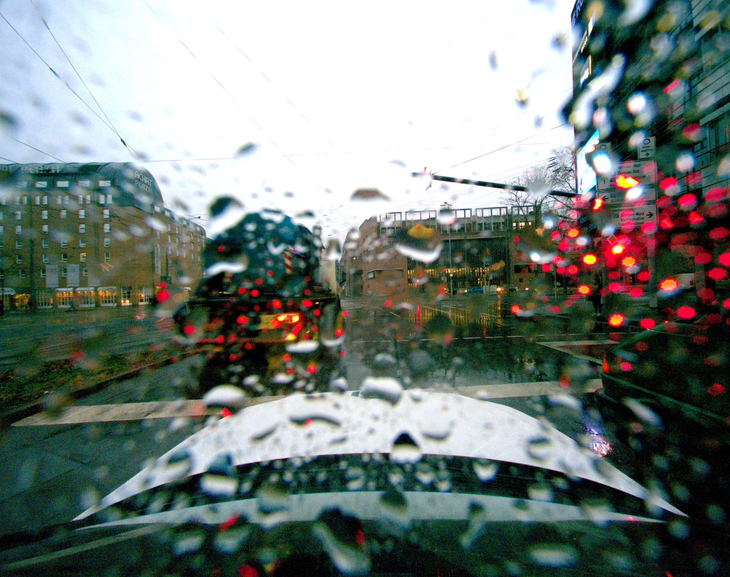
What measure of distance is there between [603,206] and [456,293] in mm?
30115

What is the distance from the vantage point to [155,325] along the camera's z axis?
5.19 m

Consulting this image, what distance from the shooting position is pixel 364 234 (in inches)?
3099

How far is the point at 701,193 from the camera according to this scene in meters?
10.5

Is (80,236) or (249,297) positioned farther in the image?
(80,236)

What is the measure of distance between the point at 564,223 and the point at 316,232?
12.5 meters

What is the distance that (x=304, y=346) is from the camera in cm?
526

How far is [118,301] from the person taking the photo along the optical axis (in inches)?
2074

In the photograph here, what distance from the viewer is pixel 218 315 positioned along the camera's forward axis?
5.97 metres

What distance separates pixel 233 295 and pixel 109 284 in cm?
6556

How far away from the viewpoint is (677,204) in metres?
11.0

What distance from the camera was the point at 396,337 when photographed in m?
8.49

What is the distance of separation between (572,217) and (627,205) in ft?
6.45

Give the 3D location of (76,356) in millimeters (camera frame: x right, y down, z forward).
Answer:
(-7883, 1850, 7331)

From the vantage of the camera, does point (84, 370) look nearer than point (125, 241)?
Yes

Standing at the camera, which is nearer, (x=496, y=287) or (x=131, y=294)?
(x=496, y=287)

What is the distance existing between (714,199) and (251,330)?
16.6m

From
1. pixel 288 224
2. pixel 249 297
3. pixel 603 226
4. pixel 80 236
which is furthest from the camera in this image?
pixel 80 236

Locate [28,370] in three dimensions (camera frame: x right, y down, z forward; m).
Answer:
(-7.64, 1.84, 6.12)

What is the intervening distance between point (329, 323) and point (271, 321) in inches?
183

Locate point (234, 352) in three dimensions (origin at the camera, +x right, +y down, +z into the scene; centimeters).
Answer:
(-260, 125, 526)

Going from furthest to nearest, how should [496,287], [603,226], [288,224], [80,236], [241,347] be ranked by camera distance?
[80,236]
[496,287]
[603,226]
[288,224]
[241,347]

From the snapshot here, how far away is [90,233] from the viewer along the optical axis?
52.5 metres
